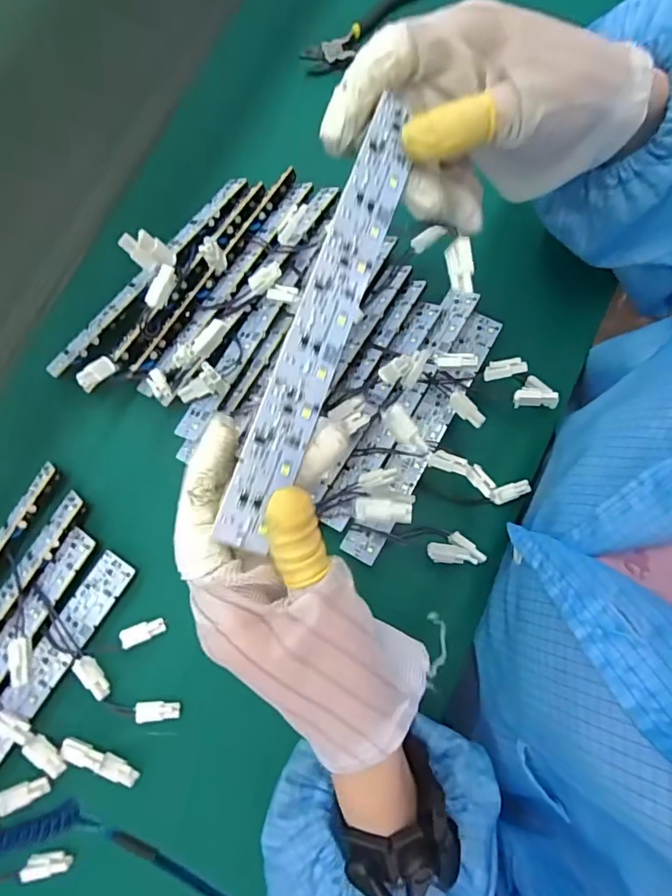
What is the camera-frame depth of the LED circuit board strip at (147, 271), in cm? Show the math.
Edge pixels: (241, 177), (46, 372)
Actual span across the view ≈ 19.3 cm
Apparent span = √((241 - 46)² + (372 - 177)²) = 276 px
Focal length ≈ 520 px
Depth = focal length · actual span / apparent span = 520 · 19.3 / 276 = 36.4 cm
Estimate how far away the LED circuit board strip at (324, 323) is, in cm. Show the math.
Edge pixels: (405, 110), (234, 548)
Actual span across the view ≈ 18.5 cm
Apparent span = √((405 - 234)² + (548 - 110)²) = 470 px
Depth = focal length · actual span / apparent span = 520 · 18.5 / 470 = 20.5 cm
